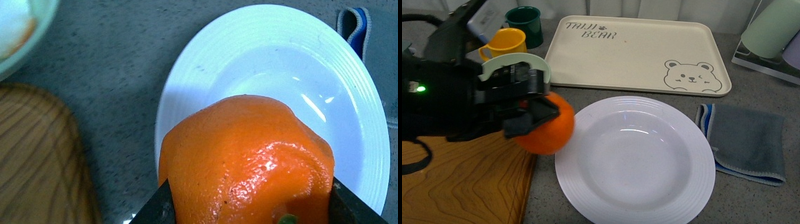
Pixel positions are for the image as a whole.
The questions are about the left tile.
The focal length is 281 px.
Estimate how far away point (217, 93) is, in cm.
20.2
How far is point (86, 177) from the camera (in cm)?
17.1
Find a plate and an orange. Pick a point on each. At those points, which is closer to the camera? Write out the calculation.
Plate: at (281, 69), depth ≈ 23.8 cm
Orange: at (248, 194), depth ≈ 7.9 cm
Comparison: 7.9 < 23.8
Closer to the camera: orange
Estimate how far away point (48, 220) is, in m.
0.15
